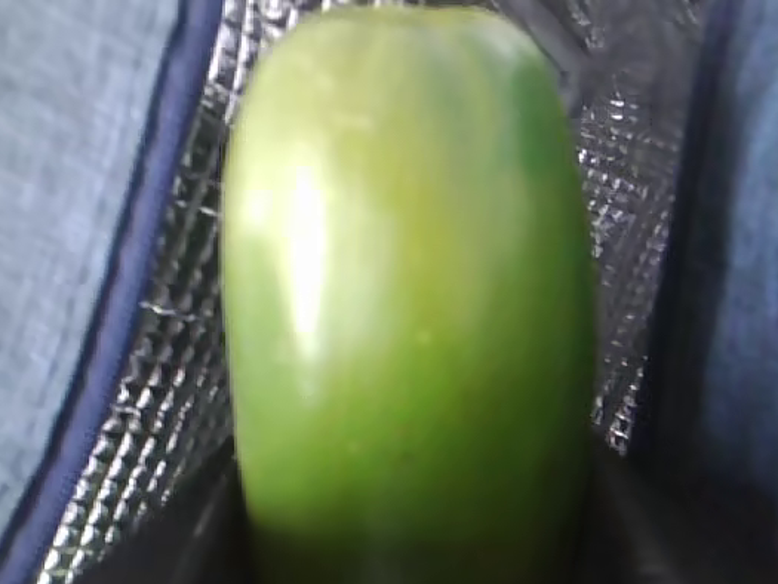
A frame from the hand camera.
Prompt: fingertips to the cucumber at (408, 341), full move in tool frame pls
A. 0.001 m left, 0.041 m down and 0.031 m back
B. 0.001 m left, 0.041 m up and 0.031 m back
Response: B

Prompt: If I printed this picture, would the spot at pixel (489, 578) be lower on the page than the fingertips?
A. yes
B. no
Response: A

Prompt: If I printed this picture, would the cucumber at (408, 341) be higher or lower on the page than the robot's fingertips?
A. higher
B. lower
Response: A

